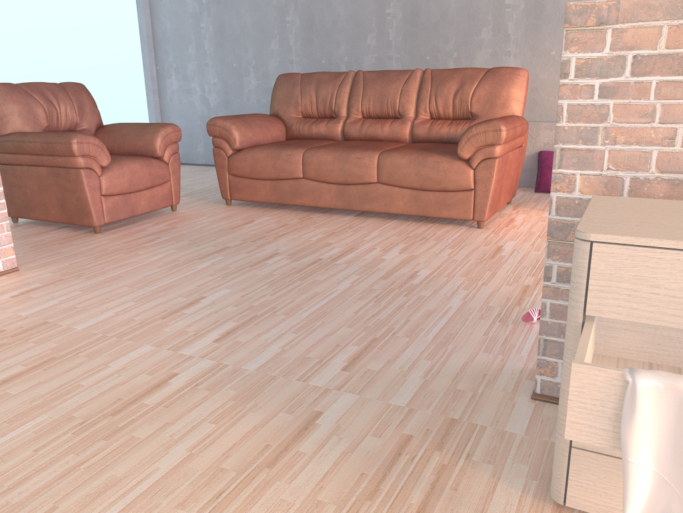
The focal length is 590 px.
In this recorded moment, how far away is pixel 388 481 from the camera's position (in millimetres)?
1368

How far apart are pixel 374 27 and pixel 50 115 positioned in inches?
113

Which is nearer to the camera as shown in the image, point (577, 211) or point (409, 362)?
point (577, 211)

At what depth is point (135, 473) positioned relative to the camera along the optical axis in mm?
1414

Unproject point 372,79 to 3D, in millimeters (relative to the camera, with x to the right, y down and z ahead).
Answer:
(236, -1345, 4492)

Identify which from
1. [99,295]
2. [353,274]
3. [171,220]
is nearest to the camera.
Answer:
[99,295]

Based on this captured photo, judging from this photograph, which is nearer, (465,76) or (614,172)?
(614,172)

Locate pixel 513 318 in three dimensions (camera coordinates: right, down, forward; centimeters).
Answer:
(66, 24, 227)

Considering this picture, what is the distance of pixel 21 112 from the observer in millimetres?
3836

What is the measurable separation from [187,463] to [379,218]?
2716 mm

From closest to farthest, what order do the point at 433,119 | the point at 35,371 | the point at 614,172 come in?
1. the point at 614,172
2. the point at 35,371
3. the point at 433,119

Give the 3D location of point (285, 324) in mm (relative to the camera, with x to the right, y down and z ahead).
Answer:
(-213, 259, 2264)

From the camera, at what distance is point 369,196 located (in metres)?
3.89

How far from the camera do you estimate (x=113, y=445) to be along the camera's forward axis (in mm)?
1526

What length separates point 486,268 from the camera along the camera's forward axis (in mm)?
2885

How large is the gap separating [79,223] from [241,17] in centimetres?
320

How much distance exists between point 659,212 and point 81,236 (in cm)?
332

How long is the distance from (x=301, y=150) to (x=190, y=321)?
80.8 inches

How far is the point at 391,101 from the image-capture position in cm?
439

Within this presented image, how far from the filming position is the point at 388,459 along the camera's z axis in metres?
1.45

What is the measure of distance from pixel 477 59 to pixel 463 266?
2.79 m

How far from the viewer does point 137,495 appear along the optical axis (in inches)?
52.6

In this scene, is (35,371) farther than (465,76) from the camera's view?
No
